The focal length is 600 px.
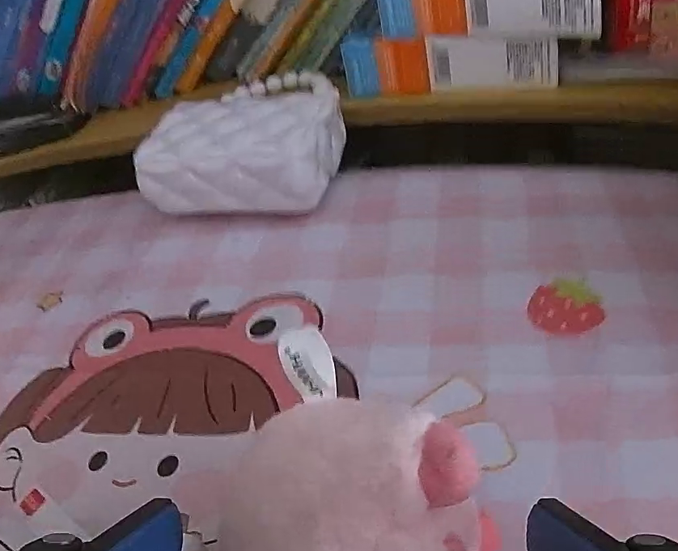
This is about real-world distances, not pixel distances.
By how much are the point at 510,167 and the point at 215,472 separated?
0.271 m

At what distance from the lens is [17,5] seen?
467 millimetres

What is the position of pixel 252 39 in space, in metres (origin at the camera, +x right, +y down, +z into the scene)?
(-0.071, -0.196, 0.469)

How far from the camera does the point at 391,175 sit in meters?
0.394

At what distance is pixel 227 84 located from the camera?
1.625 feet

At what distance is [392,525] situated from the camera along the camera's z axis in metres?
0.126

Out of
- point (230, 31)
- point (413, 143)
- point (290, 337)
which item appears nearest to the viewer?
point (290, 337)

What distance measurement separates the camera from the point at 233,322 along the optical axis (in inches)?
11.96

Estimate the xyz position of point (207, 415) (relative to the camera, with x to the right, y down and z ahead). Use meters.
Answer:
(-0.058, 0.060, 0.256)

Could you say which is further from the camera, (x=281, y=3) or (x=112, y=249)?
(x=281, y=3)

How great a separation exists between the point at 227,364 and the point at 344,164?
0.190 m

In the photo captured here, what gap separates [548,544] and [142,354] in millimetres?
239

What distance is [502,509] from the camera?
0.195 meters

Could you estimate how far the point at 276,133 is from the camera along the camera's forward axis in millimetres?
349

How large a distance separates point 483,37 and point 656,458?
0.285m

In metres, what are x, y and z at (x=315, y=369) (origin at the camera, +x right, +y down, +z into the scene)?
(-0.011, 0.042, 0.267)

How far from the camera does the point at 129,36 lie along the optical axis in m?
0.471

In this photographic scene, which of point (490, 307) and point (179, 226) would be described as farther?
point (179, 226)

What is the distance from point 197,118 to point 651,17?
1.099 feet

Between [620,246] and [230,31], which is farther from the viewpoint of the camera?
[230,31]

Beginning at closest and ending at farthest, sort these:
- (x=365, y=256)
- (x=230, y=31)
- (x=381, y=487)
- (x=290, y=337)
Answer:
(x=381, y=487), (x=290, y=337), (x=365, y=256), (x=230, y=31)

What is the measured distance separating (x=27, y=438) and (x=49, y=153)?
0.305 m

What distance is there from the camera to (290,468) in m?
0.139
